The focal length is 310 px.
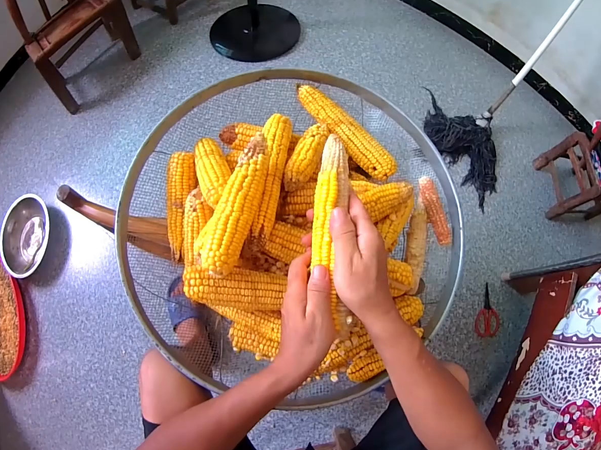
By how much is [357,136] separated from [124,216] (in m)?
0.380

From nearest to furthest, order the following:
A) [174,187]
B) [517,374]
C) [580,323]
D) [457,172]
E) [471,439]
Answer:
[471,439]
[174,187]
[580,323]
[517,374]
[457,172]

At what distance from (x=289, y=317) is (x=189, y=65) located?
3.585 feet

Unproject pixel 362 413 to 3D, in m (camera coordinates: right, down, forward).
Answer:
(0.164, 0.540, 0.763)

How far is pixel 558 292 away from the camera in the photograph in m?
0.634

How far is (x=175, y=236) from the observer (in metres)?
0.442

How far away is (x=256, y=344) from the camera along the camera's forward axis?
42.0 centimetres

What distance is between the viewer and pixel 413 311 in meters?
0.435

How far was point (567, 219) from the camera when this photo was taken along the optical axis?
991mm

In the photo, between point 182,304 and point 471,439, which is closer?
point 471,439

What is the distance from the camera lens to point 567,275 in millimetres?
622

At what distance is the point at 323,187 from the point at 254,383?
230 mm

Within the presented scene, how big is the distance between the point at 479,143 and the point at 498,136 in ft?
0.633

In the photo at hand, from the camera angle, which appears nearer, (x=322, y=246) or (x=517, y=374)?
(x=322, y=246)

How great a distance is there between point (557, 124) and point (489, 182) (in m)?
0.745

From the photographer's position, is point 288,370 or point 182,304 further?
point 182,304

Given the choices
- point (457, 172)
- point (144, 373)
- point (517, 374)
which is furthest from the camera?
point (457, 172)

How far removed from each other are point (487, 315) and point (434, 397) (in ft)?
2.485

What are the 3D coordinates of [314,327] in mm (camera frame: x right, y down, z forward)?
(13, 102, 302)

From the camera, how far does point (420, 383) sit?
0.951 feet

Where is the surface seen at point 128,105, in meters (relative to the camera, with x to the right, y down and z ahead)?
(-0.641, -0.428, 0.966)

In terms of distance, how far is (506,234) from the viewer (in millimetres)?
954

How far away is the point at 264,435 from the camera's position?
0.723 m
